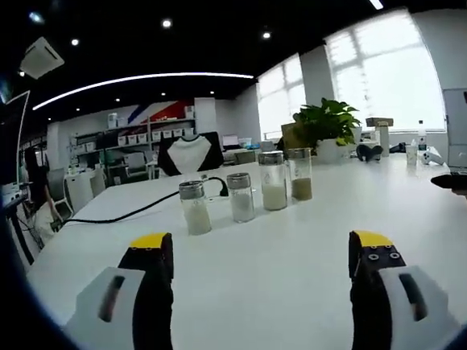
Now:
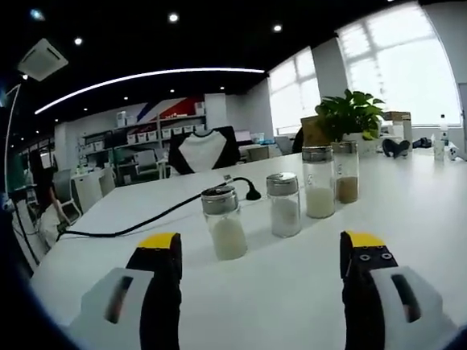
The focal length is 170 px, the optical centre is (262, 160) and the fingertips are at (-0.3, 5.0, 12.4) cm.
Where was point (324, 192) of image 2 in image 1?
[277, 190]
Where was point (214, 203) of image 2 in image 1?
[187, 191]
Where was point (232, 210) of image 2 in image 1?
[200, 196]
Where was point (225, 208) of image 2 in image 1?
[195, 195]
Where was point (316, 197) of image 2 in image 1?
[271, 194]
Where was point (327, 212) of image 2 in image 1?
[279, 206]
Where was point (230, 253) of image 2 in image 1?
[198, 230]
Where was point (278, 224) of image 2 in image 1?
[235, 212]
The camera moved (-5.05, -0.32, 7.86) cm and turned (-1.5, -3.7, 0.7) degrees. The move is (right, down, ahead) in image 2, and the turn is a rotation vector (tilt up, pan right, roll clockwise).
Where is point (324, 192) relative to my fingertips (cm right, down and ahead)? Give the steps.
Same point in image 1: (277, 190)
Lens distortion: too large to triangulate
Depth ≈ 26.0 cm
Right of the camera ≈ 10.1 cm
Down from the camera ≈ 5.2 cm
Offset = (right, down, depth) - fingertips = (10.1, 5.2, 26.0) - (-0.3, 5.0, 12.4) = (10.4, 0.2, 13.6) cm
If I closed now, would that point be between the fingertips? no
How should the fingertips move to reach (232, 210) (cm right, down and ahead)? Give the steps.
Same point in image 1: (200, 196)
Lens distortion: too large to triangulate
Depth ≈ 18.6 cm
Right of the camera ≈ -3.4 cm
Down from the camera ≈ 5.7 cm
Offset = (right, down, depth) - fingertips = (-3.4, 5.7, 18.6) - (-0.3, 5.0, 12.4) = (-3.1, 0.7, 6.2) cm
If I closed now, would that point be between the fingertips? no
